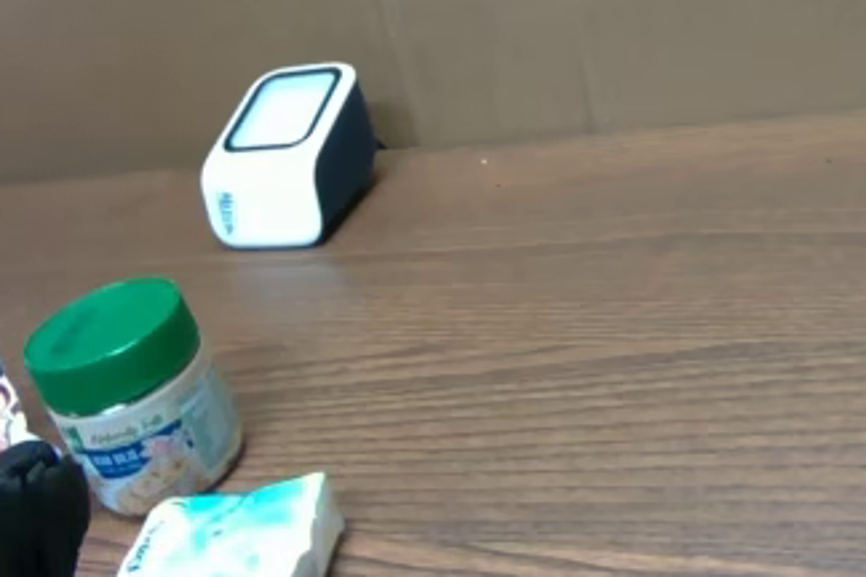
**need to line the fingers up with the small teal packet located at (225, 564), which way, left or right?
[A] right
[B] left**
[B] left

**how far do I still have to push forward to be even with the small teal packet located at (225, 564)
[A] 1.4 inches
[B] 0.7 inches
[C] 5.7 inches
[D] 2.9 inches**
[C] 5.7 inches

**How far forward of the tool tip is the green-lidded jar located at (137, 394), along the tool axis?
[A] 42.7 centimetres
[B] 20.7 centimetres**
[B] 20.7 centimetres

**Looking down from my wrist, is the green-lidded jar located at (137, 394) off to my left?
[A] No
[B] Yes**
[B] Yes

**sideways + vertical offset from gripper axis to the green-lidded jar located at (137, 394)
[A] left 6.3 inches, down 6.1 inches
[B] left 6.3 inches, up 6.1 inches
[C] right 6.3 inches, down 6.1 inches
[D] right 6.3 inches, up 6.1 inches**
[A] left 6.3 inches, down 6.1 inches

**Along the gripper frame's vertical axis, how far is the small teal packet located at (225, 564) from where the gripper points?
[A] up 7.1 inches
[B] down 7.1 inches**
[B] down 7.1 inches

